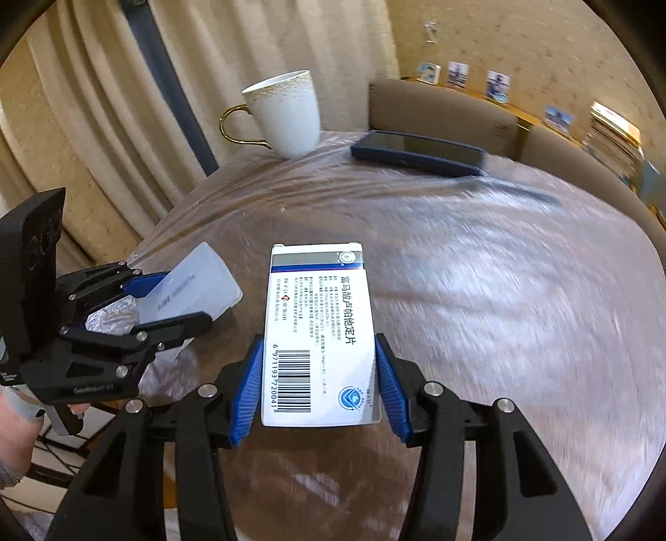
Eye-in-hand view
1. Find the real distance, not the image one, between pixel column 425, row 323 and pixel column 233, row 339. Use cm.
Approx. 14.0 centimetres
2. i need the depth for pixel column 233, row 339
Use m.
Approx. 0.187 metres
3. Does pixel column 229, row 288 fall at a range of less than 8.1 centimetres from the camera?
No
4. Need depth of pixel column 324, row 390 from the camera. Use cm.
Approx. 10.2 centimetres
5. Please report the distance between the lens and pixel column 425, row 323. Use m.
Approx. 0.158 metres
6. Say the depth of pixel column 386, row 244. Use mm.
Approx. 205 millimetres
